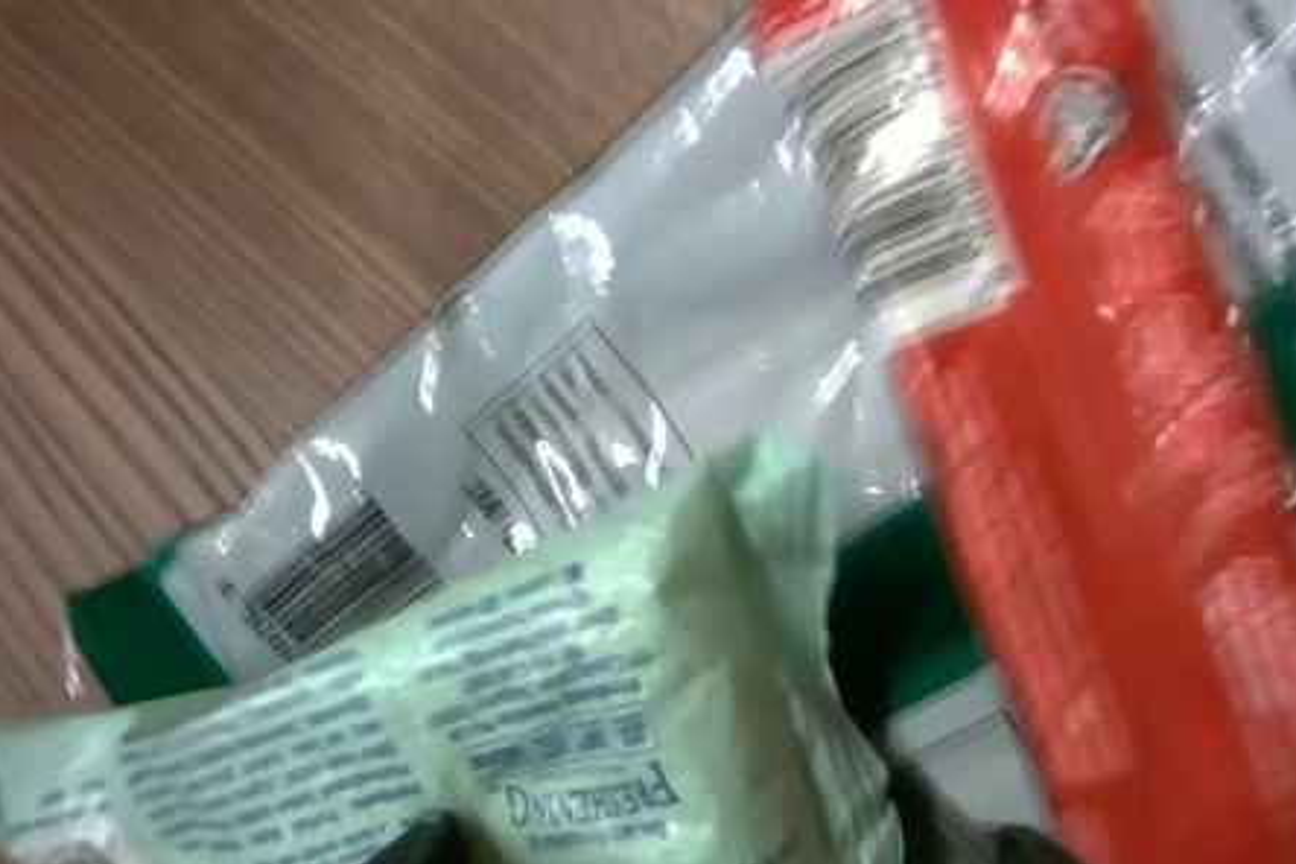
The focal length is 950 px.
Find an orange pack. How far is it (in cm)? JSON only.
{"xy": [973, 103], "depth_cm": 8.4}
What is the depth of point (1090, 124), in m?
0.082
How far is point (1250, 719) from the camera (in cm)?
8.0
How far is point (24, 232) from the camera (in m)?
0.161
